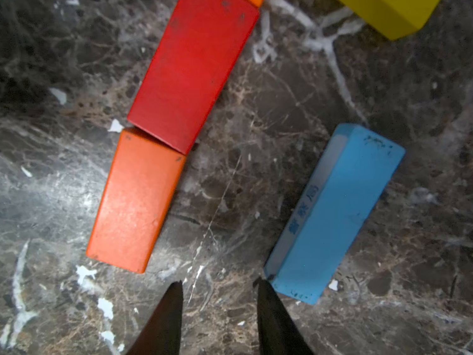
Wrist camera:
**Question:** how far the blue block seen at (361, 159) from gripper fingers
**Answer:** 3 inches

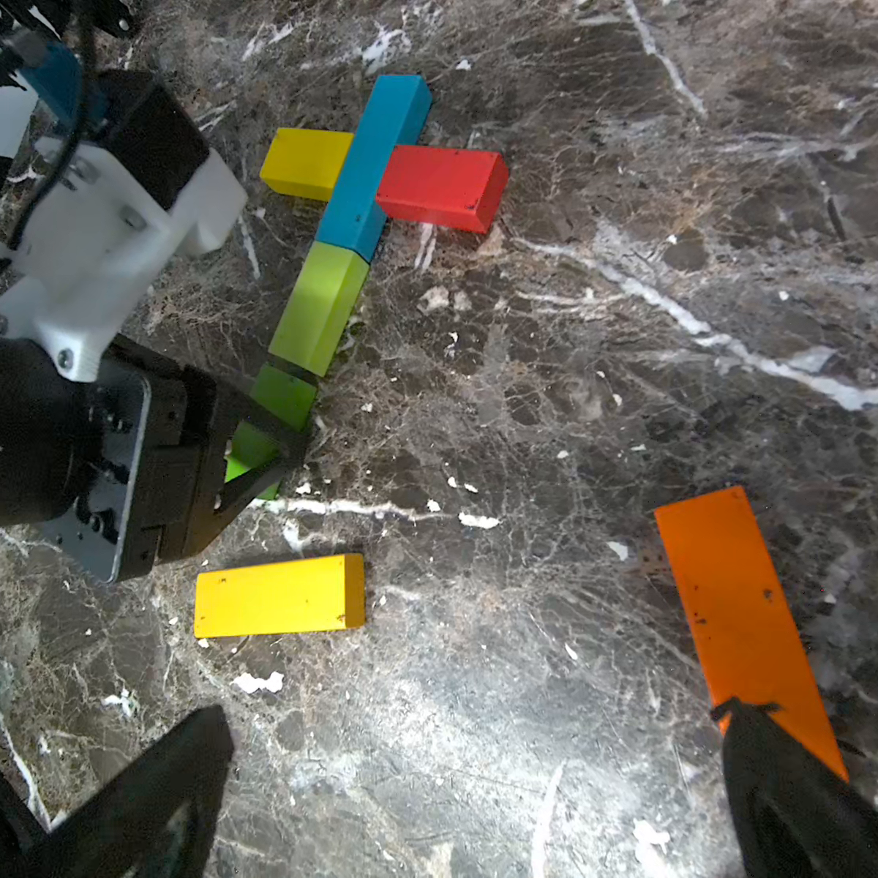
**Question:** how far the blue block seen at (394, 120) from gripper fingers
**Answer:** 10 inches

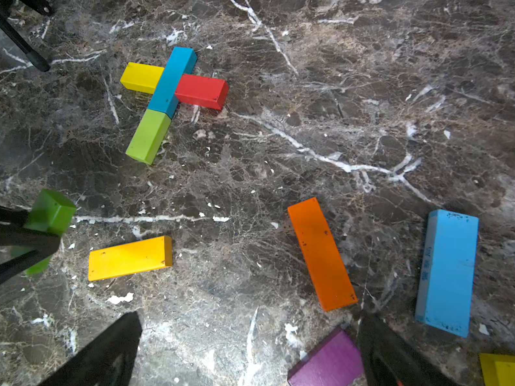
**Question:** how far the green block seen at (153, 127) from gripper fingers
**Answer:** 10 inches

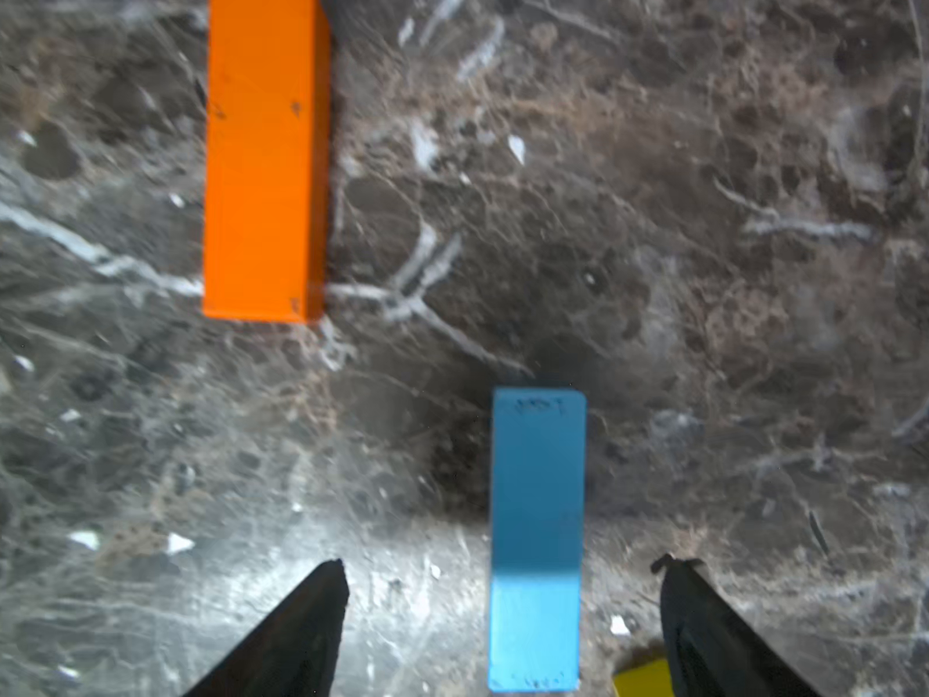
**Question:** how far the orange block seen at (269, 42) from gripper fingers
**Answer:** 6 inches

